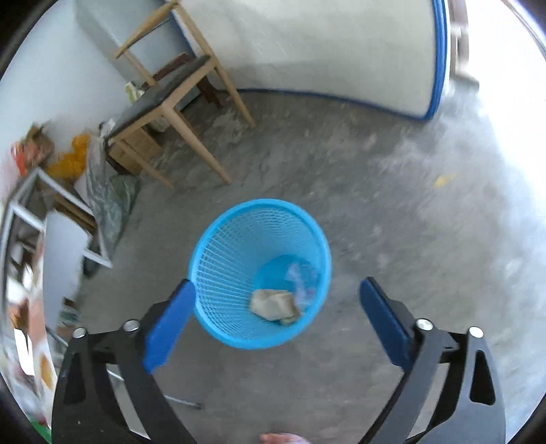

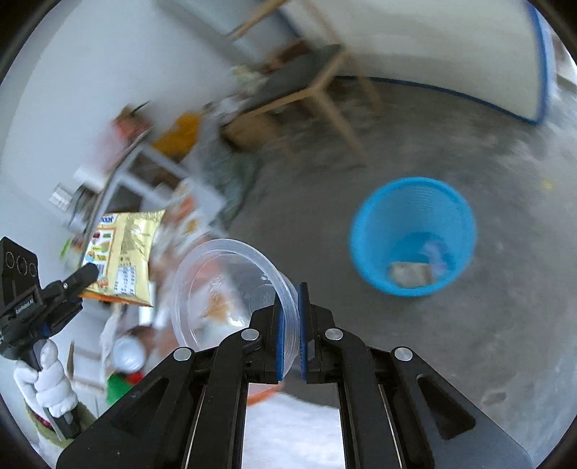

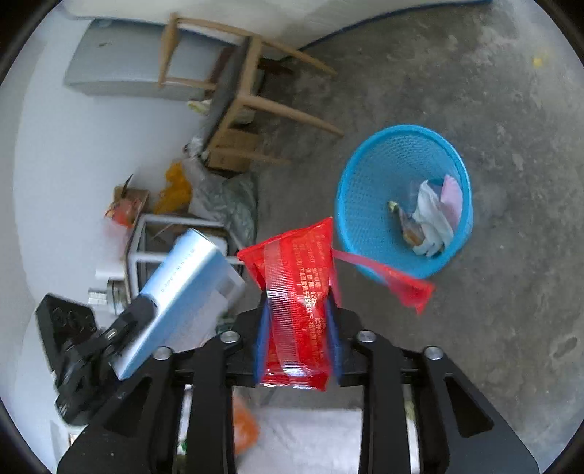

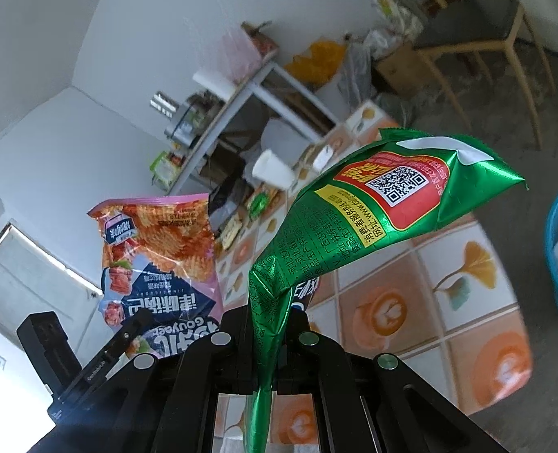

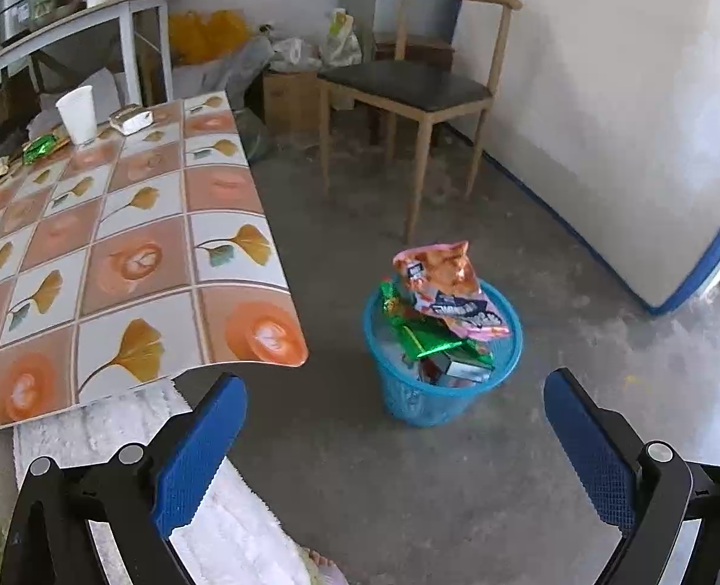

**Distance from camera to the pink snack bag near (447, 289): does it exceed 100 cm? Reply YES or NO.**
NO

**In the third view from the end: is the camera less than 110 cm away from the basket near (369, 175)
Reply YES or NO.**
YES

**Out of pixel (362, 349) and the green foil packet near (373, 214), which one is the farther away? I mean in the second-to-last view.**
pixel (362, 349)

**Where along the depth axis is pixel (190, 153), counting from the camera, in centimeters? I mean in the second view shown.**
150.9

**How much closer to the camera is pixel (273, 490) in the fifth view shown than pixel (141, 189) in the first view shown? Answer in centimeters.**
51.7

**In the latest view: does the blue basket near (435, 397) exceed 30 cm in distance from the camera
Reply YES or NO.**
YES

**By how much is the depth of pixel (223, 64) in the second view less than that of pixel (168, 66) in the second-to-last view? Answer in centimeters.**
36.3

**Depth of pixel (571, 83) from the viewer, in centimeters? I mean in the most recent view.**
91.3

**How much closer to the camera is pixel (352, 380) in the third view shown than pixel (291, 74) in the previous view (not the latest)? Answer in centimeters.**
144.6

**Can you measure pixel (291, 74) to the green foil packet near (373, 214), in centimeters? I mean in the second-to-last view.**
177.4

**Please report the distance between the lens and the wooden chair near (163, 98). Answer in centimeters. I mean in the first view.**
43.7

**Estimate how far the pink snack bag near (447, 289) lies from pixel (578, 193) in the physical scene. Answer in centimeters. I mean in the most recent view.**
77.5

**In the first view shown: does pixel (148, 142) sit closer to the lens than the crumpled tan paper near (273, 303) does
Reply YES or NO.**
NO

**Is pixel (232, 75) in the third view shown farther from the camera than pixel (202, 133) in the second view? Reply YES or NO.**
NO

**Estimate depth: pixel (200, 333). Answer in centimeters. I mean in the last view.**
21.2

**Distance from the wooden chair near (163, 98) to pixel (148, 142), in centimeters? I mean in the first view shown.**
90.1

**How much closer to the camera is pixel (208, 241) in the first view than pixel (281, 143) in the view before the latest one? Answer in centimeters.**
114.5

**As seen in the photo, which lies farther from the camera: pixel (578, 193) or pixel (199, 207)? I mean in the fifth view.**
pixel (578, 193)

